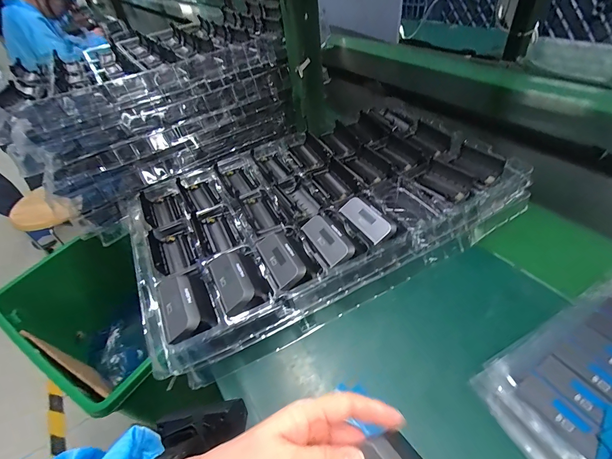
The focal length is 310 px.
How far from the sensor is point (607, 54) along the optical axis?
1090 mm

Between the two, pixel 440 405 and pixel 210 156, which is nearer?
pixel 440 405

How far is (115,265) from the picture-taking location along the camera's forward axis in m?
0.775

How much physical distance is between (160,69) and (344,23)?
25.24 inches

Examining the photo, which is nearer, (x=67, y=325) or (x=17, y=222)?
(x=67, y=325)

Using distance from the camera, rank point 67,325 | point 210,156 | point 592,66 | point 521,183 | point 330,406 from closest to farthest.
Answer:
point 330,406 < point 521,183 < point 210,156 < point 67,325 < point 592,66

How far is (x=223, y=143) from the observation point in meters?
0.576

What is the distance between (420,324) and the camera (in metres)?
0.342

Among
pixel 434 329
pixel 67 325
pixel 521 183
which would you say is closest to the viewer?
pixel 434 329

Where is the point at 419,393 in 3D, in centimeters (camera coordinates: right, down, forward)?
(10.7, 15.5, 29.4)

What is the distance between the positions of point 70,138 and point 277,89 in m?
0.330

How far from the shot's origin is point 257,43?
0.496 m

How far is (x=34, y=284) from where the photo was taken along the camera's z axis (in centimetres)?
69.7

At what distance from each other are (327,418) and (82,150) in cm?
49.5

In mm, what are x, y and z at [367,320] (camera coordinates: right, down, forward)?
(71, 104, 358)

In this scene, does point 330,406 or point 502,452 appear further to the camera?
point 502,452

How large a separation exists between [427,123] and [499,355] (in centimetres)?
36.6

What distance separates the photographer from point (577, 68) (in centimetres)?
114.3

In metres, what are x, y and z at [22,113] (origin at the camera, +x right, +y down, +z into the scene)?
(-0.369, -0.151, 0.406)

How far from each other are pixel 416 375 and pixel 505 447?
8.3 cm

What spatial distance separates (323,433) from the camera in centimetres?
21.9

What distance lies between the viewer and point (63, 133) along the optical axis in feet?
1.414

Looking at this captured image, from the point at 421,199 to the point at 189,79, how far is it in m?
0.386
